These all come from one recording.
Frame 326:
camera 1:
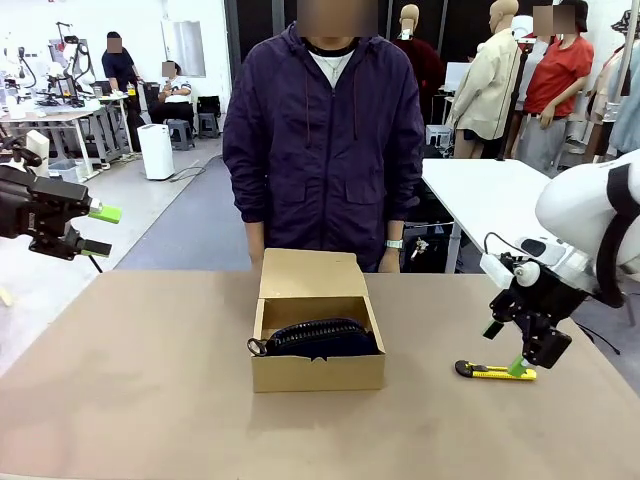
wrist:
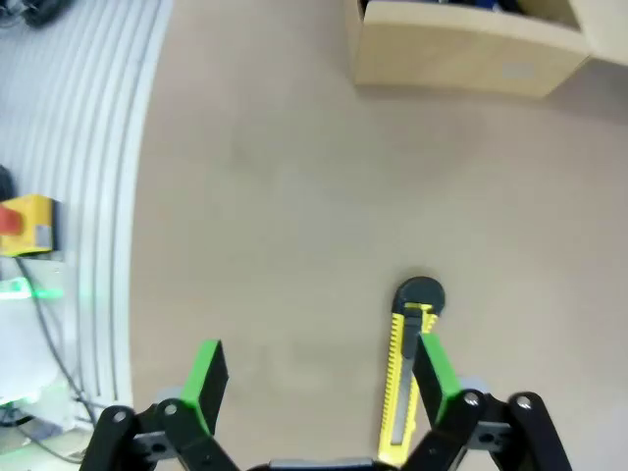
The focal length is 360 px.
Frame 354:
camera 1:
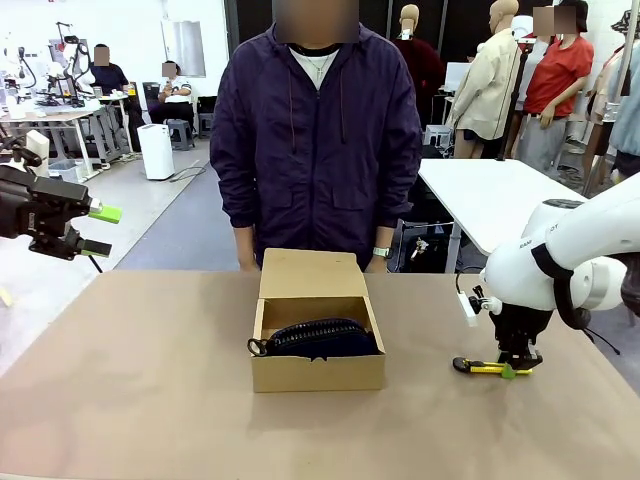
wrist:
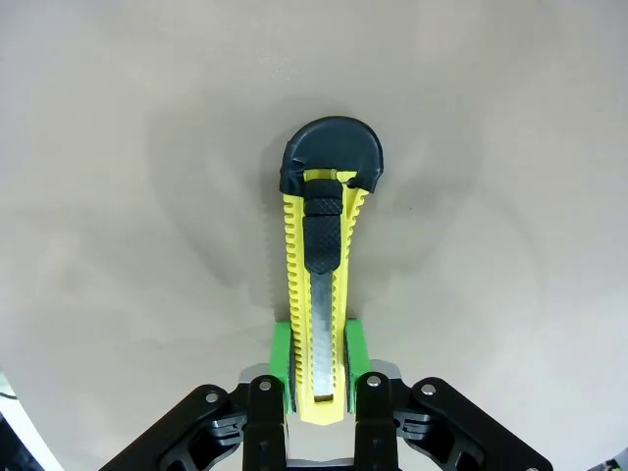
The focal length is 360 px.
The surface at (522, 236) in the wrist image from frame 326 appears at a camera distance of 0.253 metres.
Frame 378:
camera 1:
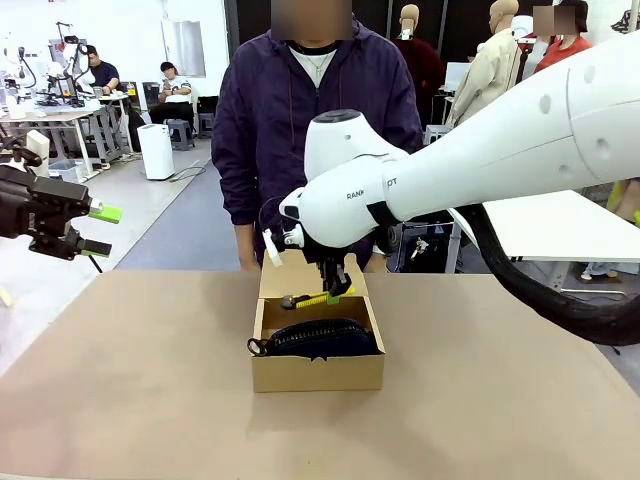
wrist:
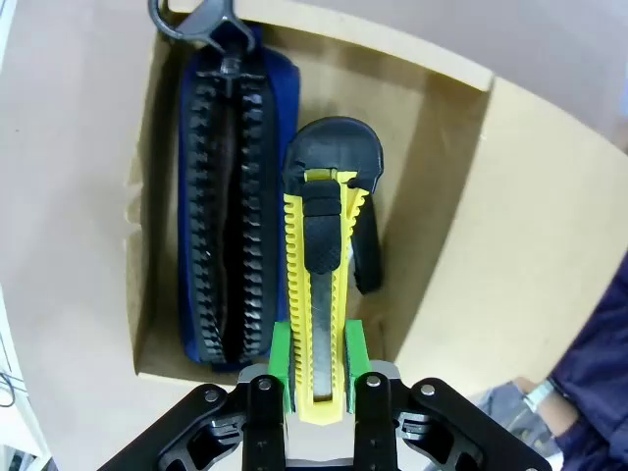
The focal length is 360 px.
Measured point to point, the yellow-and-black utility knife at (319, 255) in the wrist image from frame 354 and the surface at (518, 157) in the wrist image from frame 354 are 0.097 metres apart.
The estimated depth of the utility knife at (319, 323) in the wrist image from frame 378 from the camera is 0.134 metres.
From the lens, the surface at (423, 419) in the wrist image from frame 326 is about 0.245 metres away.
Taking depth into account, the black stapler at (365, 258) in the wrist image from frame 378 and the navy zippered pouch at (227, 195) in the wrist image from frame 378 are 0.145 metres apart.
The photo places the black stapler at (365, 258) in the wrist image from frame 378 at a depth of 0.278 metres.
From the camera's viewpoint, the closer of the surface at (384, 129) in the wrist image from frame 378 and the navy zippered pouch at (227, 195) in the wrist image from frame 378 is the navy zippered pouch at (227, 195) in the wrist image from frame 378.
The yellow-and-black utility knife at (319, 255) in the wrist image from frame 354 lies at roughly 0.132 metres from the camera.
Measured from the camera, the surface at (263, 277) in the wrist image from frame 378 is 0.181 metres away.
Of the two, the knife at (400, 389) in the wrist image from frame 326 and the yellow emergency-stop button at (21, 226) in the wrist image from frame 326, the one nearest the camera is the knife.
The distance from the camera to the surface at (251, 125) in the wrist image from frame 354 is 0.130 metres.
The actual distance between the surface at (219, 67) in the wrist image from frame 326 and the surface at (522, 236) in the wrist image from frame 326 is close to 0.290 metres.
